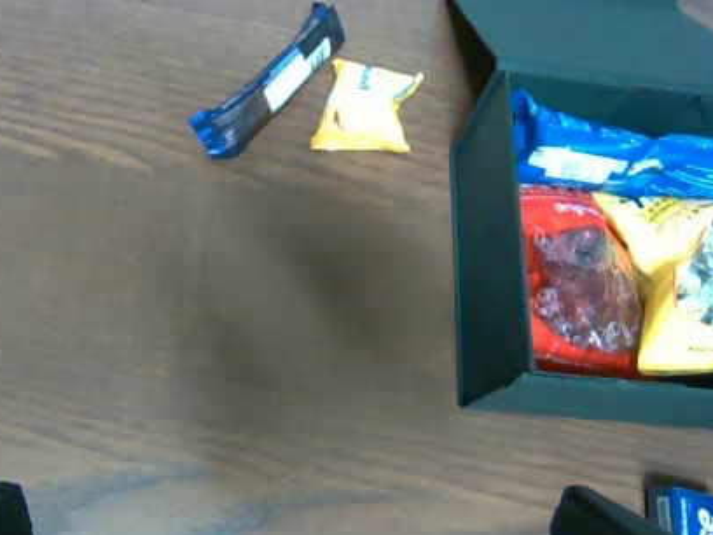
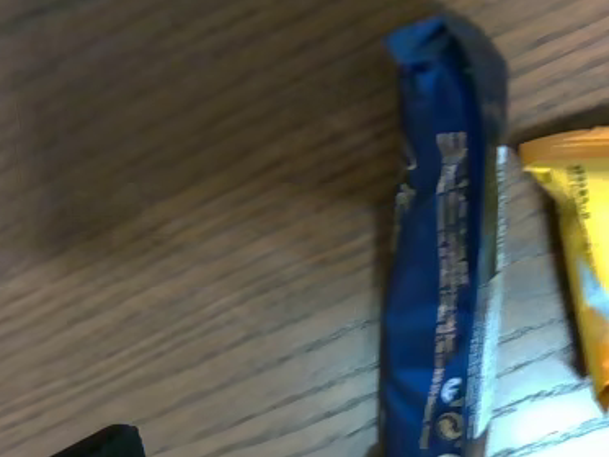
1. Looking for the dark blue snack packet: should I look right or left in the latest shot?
Right
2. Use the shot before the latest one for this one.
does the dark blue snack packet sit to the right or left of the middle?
Left
